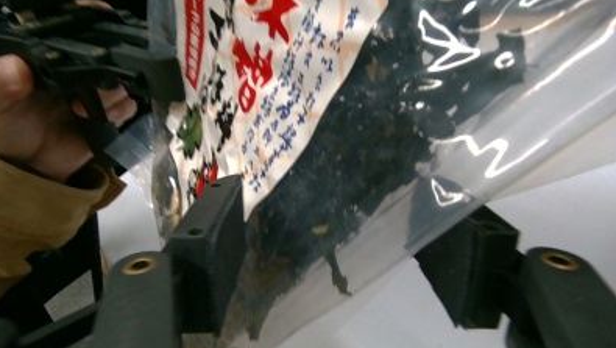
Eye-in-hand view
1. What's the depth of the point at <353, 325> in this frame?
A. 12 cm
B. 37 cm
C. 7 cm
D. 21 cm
D
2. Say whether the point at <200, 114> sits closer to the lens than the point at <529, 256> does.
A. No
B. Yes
A
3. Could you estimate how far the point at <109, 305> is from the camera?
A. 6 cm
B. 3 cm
A
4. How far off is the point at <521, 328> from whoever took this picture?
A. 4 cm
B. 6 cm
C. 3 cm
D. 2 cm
B
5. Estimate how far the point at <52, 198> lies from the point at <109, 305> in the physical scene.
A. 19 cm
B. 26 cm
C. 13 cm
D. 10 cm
B
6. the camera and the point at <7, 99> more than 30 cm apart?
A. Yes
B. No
B
